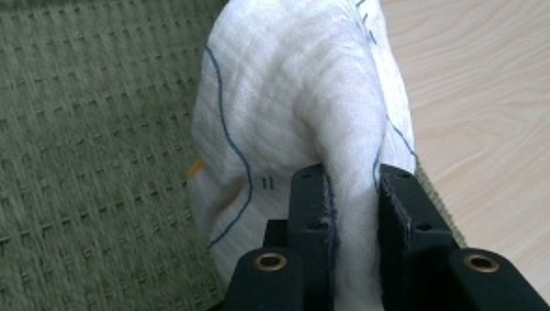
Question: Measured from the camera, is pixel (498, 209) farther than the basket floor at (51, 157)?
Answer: Yes

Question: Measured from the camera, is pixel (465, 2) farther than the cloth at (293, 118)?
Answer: Yes

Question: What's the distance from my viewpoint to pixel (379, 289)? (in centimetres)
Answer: 9.0 centimetres

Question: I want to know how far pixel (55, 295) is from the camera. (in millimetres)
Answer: 232 millimetres

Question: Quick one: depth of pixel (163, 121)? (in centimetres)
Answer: 28.8 centimetres

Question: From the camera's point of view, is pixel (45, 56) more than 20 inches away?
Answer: No

